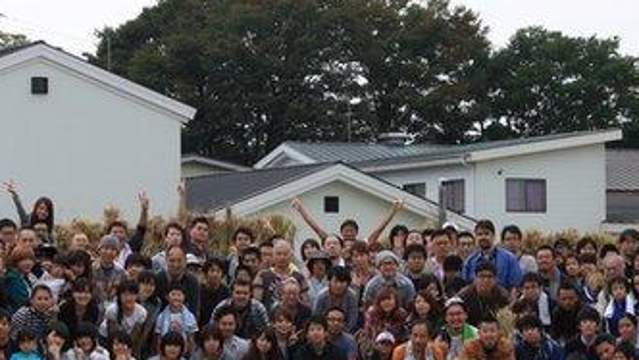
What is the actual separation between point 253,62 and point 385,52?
4.81 metres

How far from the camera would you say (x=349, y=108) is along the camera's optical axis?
54.0m

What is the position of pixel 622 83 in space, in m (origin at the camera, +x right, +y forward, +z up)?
(11.23, 55.15, 3.56)

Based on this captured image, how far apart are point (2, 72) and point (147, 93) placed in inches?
143

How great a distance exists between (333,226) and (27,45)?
26.5 feet

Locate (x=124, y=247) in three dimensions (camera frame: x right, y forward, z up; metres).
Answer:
(-1.90, 14.42, -0.66)

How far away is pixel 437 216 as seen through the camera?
34494 mm

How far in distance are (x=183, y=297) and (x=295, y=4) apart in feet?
133

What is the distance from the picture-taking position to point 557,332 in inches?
534

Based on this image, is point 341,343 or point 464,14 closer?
point 341,343

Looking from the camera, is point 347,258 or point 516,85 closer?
point 347,258

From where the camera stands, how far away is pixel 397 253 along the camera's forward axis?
15360 mm

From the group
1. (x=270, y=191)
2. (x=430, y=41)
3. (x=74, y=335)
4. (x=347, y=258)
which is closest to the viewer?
(x=74, y=335)

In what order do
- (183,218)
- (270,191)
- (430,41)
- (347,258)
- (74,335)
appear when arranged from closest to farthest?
(74,335), (347,258), (183,218), (270,191), (430,41)

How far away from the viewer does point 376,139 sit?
54.2 m

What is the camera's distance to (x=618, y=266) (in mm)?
13696

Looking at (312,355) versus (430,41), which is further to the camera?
(430,41)

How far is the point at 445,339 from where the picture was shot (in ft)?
43.6

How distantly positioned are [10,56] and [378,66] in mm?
22403

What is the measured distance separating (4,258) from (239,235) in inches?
111

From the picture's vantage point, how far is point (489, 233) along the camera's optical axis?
1433 centimetres

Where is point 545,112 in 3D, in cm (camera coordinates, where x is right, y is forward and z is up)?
(843, 5543, 251)
